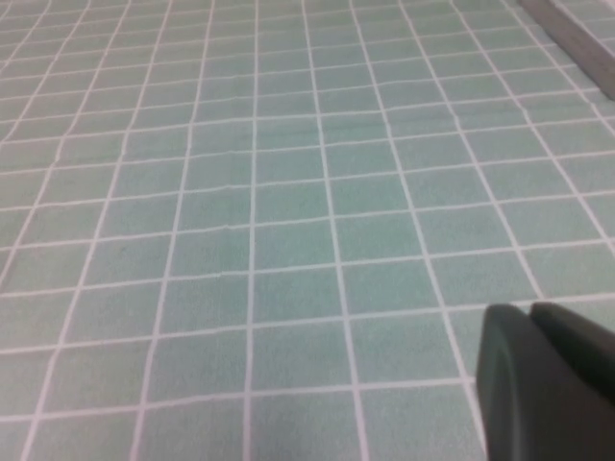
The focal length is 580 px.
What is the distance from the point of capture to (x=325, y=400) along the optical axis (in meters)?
0.27

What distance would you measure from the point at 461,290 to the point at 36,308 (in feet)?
0.77

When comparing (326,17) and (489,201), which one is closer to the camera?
(489,201)

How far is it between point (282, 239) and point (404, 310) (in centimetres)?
9.1

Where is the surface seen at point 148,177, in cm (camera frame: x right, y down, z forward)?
(-11.3, -4.7, 41.9)

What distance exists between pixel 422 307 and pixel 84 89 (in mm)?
388

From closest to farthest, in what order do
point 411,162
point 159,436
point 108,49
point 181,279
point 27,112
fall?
1. point 159,436
2. point 181,279
3. point 411,162
4. point 27,112
5. point 108,49

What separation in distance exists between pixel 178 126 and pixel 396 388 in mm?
293

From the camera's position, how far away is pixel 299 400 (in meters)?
0.27

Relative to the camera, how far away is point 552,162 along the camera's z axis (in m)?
0.39

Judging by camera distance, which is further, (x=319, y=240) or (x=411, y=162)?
(x=411, y=162)

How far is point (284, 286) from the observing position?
12.84 inches

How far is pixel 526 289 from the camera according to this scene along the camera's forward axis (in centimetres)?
30.9

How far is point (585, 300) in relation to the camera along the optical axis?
0.30 meters

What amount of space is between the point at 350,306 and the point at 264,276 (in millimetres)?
55

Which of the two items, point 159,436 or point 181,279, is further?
point 181,279

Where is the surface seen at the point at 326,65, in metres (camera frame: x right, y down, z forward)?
(0.018, -0.159, 0.524)

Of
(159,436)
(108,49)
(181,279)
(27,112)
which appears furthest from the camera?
(108,49)

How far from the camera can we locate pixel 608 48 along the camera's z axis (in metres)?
0.50

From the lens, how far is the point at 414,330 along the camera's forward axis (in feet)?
0.97

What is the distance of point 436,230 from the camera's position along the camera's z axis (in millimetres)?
350

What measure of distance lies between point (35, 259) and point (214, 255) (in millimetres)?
113

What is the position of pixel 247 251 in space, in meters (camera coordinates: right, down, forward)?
(-0.035, 0.005, 0.351)
